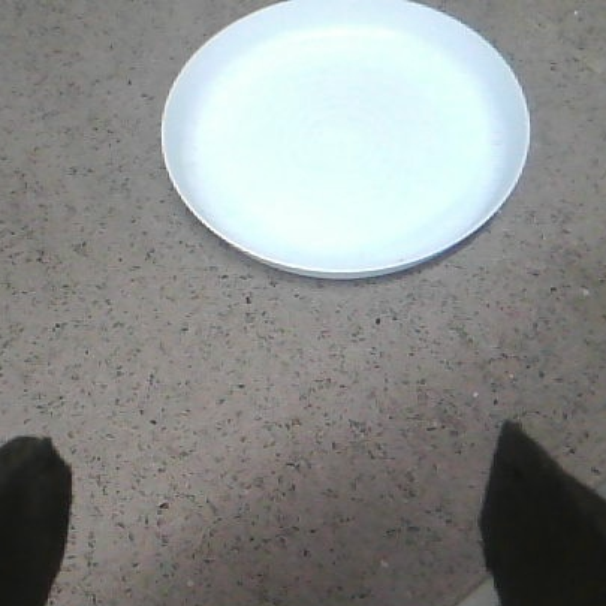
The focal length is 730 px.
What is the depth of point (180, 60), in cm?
42.5
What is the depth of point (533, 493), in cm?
9.8
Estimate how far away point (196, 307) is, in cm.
34.5
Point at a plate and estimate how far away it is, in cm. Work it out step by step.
Pixel: (346, 135)
Edge pixels: (162, 139), (528, 139)
Size in pixels = 528 - 162 = 366 px
Physical size ~ 18.1 cm
Distance = focal length * physical size / size in pixels = 730 * 18.1 / 366 = 36.1 cm
